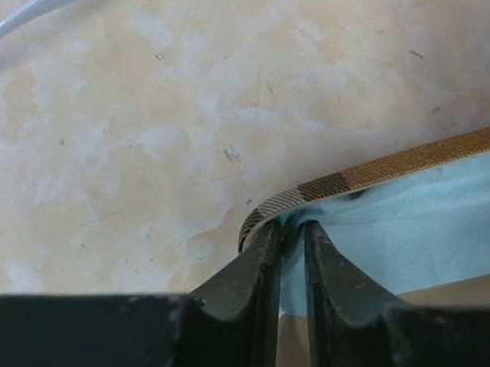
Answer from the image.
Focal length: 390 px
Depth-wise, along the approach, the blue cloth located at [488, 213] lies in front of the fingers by 1.1 centimetres.
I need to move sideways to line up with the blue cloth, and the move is 8.0 centimetres right.
